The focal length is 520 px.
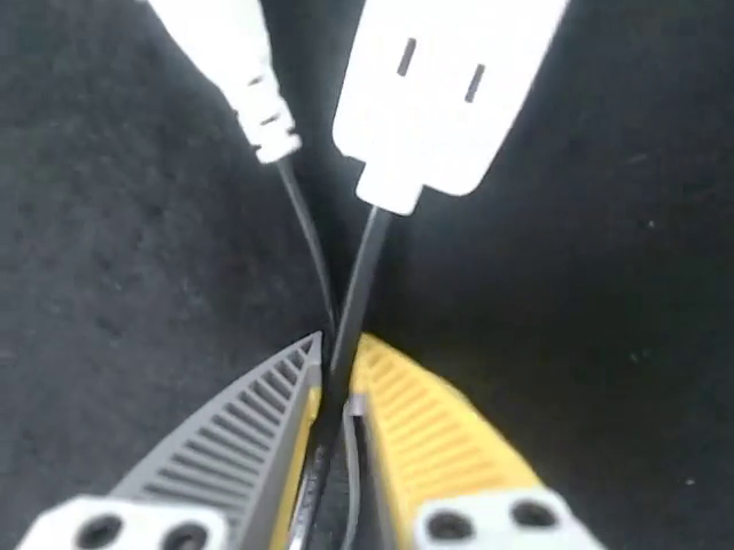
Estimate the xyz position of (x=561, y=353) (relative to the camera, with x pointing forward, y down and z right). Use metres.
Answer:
(0.132, 0.021, 0.052)

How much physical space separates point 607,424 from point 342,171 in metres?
0.095

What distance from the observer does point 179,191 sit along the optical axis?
136 millimetres

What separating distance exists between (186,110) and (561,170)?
0.091m

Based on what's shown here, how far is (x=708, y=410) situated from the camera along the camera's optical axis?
0.134 meters

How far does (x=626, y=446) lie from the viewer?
0.139 metres

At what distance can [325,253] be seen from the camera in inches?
5.38

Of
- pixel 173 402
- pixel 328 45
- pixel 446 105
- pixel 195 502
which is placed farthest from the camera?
pixel 173 402

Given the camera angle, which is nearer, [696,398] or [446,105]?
[446,105]

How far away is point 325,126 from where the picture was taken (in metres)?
0.127

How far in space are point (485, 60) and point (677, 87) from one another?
4.7cm

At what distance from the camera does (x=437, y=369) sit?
137 mm

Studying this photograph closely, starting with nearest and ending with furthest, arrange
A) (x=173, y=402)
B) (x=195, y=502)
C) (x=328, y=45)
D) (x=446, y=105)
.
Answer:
(x=195, y=502)
(x=446, y=105)
(x=328, y=45)
(x=173, y=402)

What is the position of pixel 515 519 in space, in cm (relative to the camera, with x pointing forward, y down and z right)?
(7.5, 3.6, 2.3)

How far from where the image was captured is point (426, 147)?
0.104 metres

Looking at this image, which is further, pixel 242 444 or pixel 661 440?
pixel 661 440

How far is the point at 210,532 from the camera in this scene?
0.228 feet

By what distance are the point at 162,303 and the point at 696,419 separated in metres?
0.145

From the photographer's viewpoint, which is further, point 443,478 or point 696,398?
point 696,398

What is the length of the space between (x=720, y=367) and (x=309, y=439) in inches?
4.07

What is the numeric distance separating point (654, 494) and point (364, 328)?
0.093m

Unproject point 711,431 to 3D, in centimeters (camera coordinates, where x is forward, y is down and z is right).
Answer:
(13.5, 4.2, 9.3)

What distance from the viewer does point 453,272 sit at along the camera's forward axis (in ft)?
0.421
